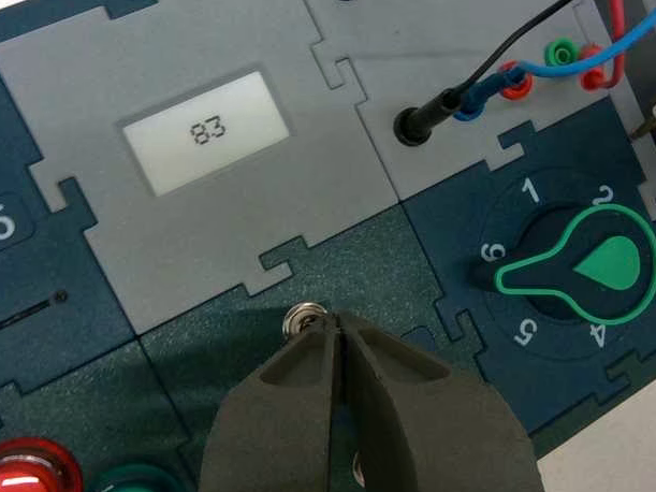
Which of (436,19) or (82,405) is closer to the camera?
(82,405)

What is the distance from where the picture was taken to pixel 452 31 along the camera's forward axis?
17.3 centimetres

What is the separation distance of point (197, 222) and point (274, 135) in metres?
0.04

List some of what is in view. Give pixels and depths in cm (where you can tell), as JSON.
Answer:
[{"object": "small display", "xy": [206, 131], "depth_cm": 15.2}, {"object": "green knob", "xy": [602, 266], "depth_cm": 16.1}, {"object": "top switch", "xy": [302, 320]}]

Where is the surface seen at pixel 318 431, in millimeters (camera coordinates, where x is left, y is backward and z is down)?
(2, -72, 29)

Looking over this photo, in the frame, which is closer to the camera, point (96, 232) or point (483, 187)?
point (96, 232)

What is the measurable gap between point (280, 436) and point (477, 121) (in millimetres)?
142

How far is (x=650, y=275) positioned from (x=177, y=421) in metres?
0.17

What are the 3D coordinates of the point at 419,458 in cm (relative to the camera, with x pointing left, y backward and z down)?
(-1.4, -7.0, 3.2)

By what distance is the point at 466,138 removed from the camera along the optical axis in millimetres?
174

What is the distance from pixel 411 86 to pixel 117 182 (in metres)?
0.11

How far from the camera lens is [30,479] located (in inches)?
5.06

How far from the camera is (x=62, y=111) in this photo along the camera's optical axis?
14.1cm

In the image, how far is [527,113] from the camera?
18.0 cm

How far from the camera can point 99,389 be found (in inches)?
5.53

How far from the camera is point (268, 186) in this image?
0.512ft

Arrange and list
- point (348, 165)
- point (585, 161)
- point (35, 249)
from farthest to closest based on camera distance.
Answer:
1. point (585, 161)
2. point (348, 165)
3. point (35, 249)

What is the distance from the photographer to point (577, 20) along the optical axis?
186 mm
